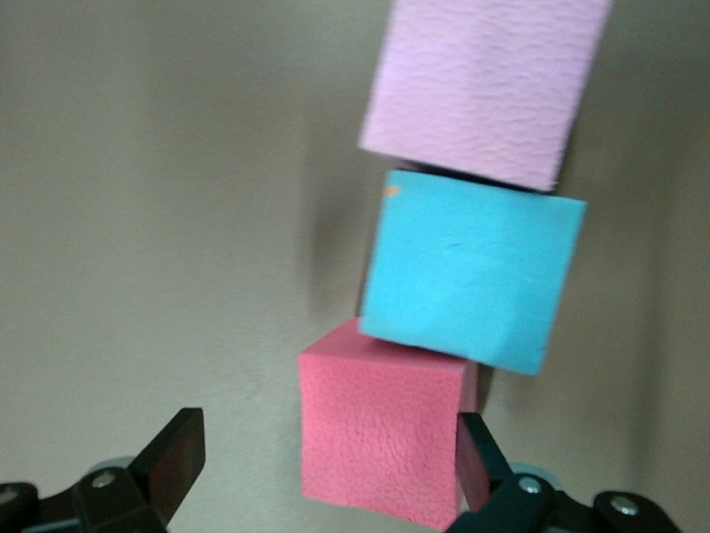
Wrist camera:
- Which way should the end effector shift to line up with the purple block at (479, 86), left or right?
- Right
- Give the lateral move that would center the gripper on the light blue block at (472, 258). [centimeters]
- Right by 4.8 centimetres
